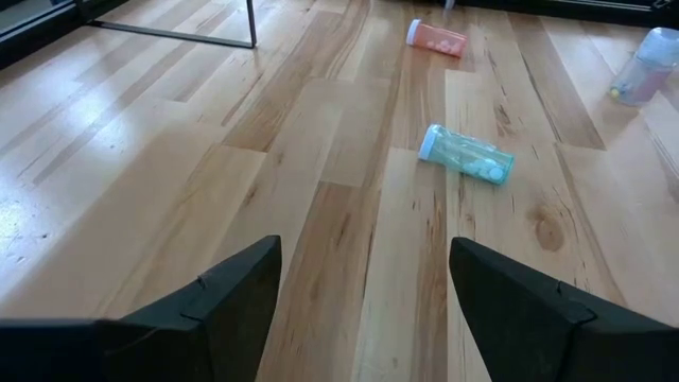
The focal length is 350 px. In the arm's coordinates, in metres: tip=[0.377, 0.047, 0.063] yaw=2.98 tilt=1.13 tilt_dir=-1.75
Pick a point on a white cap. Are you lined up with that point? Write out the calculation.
White cap: pixel (659, 49)
Spot straight below the gripper: (356, 348)
Gap right in the image ≈ 0.262 m
Gap up in the image ≈ 0.231 m
Image right, in the arm's axes = (cos(yaw), sin(yaw)) = (cos(2.98), sin(2.98)) = (-0.987, 0.161)
Image up, in the arm's axes = (-sin(yaw), cos(yaw)) = (-0.161, -0.987)
Move = gap right × image right + gap up × image up = 0.262 × (-0.987, 0.161) + 0.231 × (-0.161, -0.987) = (-0.296, -0.186) m
New position = tip + move = (0.377, 0.047) + (-0.296, -0.186) = (0.081, -0.139) m
Length of the move = √((-0.296)² + (-0.186)²) = 0.350 m
Lined up (within 0.02 m)? 0.350 ≥ 0.02, so no
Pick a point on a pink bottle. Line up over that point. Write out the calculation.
Pink bottle: pixel (437, 38)
Spot straight below the gripper: (356, 348)
Gap right in the image ≈ 0.097 m
Gap up in the image ≈ 0.326 m
Image right, in the arm's axes = (cos(yaw), sin(yaw)) = (cos(2.98), sin(2.98)) = (-0.987, 0.161)
Image up, in the arm's axes = (-sin(yaw), cos(yaw)) = (-0.161, -0.987)
Move = gap right × image right + gap up × image up = 0.097 × (-0.987, 0.161) + 0.326 × (-0.161, -0.987) = (-0.148, -0.306) m
New position = tip + move = (0.377, 0.047) + (-0.148, -0.306) = (0.229, -0.259) m
Length of the move = √((-0.148)² + (-0.306)²) = 0.340 m
Lined up before moving (within 0.02 m)? 0.340 ≥ 0.02, so no
